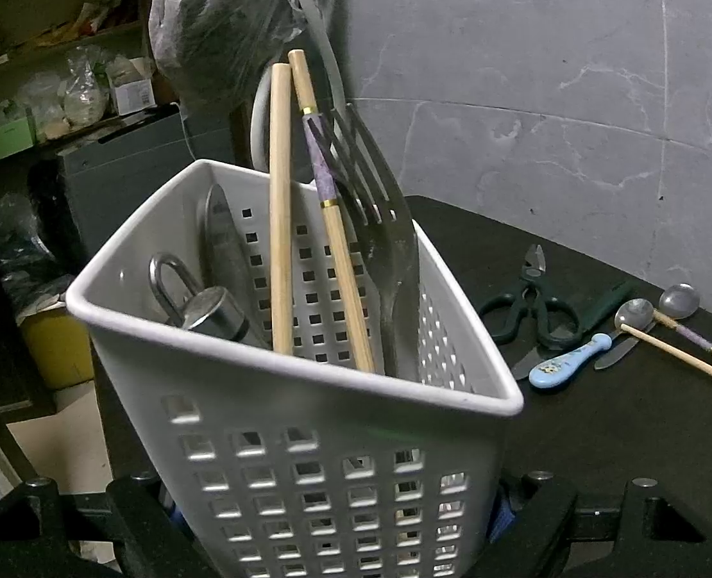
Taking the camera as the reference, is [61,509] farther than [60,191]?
No

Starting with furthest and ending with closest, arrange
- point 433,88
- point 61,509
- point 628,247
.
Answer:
point 433,88, point 628,247, point 61,509

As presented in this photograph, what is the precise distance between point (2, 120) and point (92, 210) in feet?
3.426

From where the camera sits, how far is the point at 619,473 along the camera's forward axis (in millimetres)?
223

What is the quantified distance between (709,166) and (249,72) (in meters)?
0.594

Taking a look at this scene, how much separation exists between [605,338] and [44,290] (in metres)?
1.670

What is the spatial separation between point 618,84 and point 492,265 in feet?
0.745

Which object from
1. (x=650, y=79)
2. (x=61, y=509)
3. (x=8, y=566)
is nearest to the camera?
(x=8, y=566)

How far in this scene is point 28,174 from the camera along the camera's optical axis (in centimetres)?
152.6

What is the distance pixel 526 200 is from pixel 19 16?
199.7cm

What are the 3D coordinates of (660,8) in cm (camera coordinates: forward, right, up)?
(30.4, 26.5, 25.6)

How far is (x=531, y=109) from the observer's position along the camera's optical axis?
1.578 feet

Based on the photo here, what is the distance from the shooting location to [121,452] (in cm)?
27.3

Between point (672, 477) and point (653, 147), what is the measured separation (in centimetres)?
30.0

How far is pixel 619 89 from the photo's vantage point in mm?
378

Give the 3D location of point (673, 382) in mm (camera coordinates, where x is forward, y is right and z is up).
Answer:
(283, 227, -60)

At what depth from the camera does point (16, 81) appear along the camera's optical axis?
4.716 feet

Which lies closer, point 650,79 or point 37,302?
point 650,79

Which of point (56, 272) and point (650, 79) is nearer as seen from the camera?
point (650, 79)

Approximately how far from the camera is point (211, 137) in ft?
3.563

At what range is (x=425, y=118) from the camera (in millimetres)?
641

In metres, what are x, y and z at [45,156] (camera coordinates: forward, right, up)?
(1.574, -1.224, 0.566)

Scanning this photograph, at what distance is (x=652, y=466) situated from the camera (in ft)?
0.730
